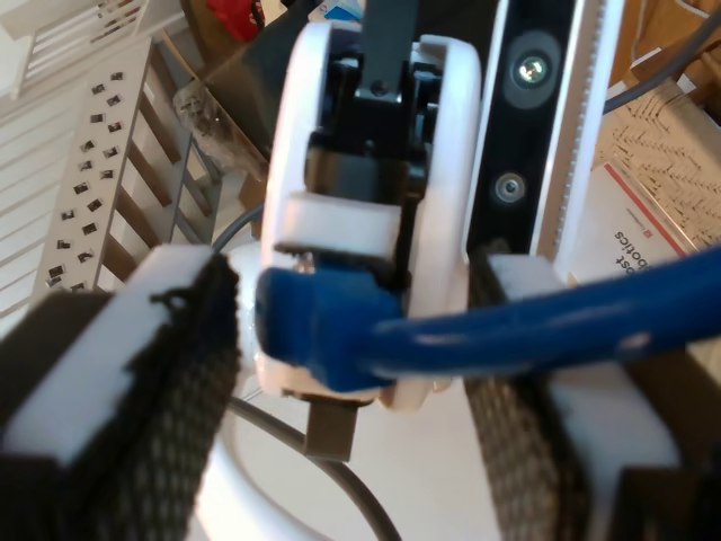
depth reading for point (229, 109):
3.19 m
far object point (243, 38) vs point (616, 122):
point (243, 38)
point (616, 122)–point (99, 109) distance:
2.86 m
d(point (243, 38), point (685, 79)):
2.28 m
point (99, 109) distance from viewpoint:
3.50 m
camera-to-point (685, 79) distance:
1.39 m
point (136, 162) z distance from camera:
3.66 m
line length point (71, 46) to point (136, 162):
0.68 m
